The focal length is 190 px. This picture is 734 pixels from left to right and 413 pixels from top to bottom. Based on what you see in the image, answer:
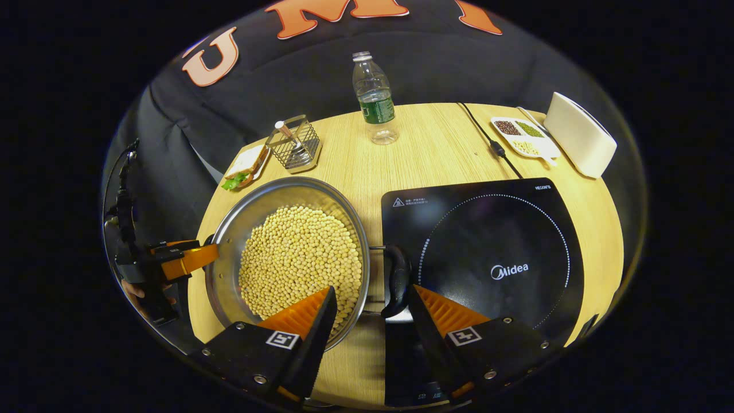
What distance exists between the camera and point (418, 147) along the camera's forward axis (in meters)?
0.324

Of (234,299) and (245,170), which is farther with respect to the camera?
(245,170)

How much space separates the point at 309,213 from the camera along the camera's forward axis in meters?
0.252

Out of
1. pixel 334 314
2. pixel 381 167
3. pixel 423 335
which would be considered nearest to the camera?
pixel 423 335

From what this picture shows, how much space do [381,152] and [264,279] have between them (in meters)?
0.319

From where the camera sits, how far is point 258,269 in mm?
223

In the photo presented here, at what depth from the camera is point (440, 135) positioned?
33.1 cm

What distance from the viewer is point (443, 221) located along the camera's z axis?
191 mm

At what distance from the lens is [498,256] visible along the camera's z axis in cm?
15.1

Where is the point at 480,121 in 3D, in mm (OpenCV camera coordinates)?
(274, -247, 334)

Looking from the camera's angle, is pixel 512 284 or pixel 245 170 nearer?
pixel 512 284

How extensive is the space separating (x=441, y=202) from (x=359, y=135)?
0.915 ft

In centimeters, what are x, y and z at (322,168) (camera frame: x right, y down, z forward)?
(-9.1, -9.4, 34.9)

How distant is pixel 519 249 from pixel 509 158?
22.8 centimetres

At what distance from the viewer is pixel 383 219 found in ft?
0.700

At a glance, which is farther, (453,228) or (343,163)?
(343,163)

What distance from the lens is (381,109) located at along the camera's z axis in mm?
274

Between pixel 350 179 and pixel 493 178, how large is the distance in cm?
24.9

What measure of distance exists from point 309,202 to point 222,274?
19.9 centimetres

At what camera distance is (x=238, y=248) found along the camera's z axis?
0.787 ft

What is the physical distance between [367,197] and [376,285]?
0.149 m

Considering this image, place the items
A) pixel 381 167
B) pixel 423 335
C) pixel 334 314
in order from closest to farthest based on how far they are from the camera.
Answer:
1. pixel 423 335
2. pixel 334 314
3. pixel 381 167

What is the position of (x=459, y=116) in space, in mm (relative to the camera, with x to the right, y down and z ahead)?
(230, -268, 360)
